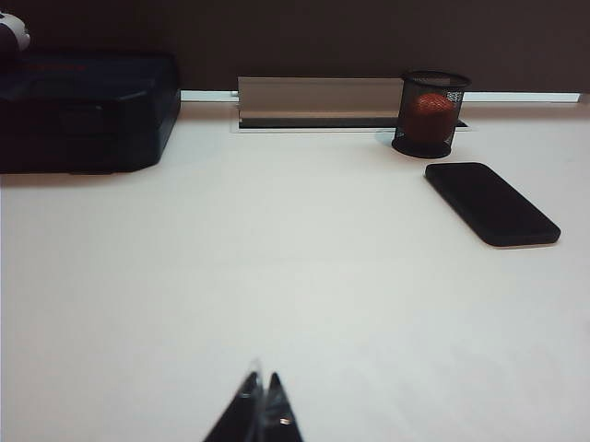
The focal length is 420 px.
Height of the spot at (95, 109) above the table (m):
0.079
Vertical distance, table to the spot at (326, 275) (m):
0.000
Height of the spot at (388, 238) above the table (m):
0.000
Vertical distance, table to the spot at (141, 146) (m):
0.031
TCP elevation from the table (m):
0.144
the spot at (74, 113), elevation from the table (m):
0.074
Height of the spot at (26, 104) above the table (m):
0.084
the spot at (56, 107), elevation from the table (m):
0.081
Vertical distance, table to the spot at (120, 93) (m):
0.090
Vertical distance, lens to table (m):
0.227
